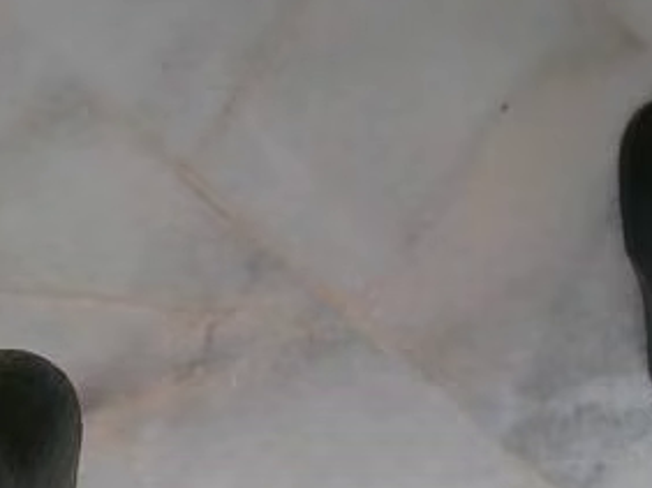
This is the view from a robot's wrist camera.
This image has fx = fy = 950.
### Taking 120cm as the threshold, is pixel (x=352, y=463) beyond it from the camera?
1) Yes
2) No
2

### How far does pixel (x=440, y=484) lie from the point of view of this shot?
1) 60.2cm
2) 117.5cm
1

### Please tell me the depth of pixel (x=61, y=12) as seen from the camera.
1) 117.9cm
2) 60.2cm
2

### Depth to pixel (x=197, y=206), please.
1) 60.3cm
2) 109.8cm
1

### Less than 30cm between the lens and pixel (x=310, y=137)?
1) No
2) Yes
1

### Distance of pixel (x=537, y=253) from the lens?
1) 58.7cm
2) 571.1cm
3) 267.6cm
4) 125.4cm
1

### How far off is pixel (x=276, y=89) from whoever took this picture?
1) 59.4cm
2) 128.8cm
1

